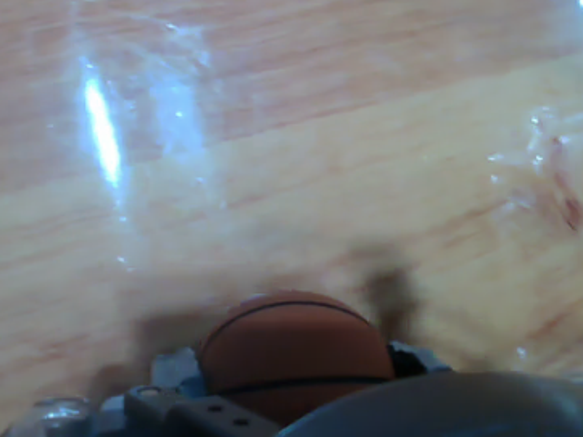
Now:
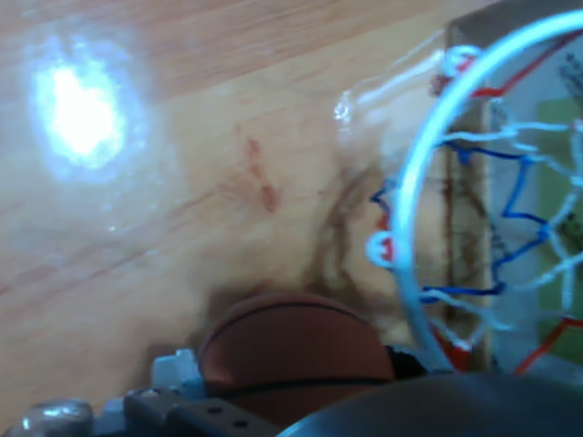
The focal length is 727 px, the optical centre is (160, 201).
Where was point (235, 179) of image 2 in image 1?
[534, 187]
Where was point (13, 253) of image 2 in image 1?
[251, 256]
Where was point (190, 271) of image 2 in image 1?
[468, 298]
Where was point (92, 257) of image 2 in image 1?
[347, 269]
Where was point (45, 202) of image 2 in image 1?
[295, 196]
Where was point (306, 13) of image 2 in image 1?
out of view
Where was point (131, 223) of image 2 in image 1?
[398, 231]
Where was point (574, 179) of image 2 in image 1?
out of view
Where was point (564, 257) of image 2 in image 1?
out of view
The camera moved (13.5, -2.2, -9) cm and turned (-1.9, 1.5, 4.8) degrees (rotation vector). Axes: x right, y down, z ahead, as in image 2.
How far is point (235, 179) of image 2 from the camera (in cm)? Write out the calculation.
Match in image 1: (534, 187)
Lens distortion: small
With the camera's turn undone = (534, 187) rotated by (1.9, -1.5, -4.8) degrees = (507, 133)
Shift in x = 507 − 235 = 272 px
Pixels from centre = 507 − 160 = 347 px
Depth = (focal length × move right − pixels from centre × move ahead) / shift = (727 × 13.5 − 347 × (-9)) / 272 = (9814.5 − (-3123)) / 272 = 12937.5 / 272 = 47.6 cm
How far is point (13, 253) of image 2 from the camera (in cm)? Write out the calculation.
Match in image 1: (251, 256)
Lens distortion: small
With the camera's turn undone = (251, 256) rotated by (1.9, -1.5, -4.8) degrees = (235, 225)
Shift in x = 235 − 13 = 222 px
Pixels from centre = 235 − 160 = 75 px
Depth = (focal length × move right − pixels from centre × move ahead) / shift = (727 × 13.5 − 75 × (-9)) / 222 = (9814.5 − (-675)) / 222 = 10489.5 / 222 = 47.2 cm
